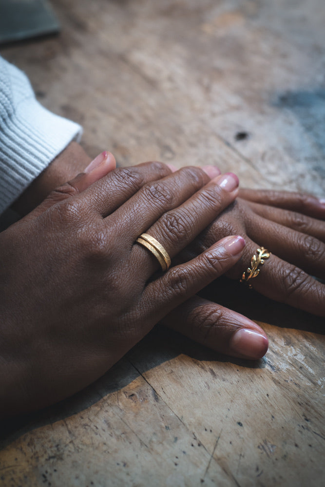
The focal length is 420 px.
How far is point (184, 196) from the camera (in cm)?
21.3
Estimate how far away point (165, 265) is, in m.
0.19
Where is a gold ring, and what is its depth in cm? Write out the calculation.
Position in the image: (255, 265)
Opposite edges: (245, 281), (265, 248)
Size in the image = √((265 − 245)² + (281 − 248)²) = 39 px
True size ≈ 1.9 cm
Distance = focal length × true size ÷ size in the image = 420 × 1.9 ÷ 39 = 20.5 cm
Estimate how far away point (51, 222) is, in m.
0.19
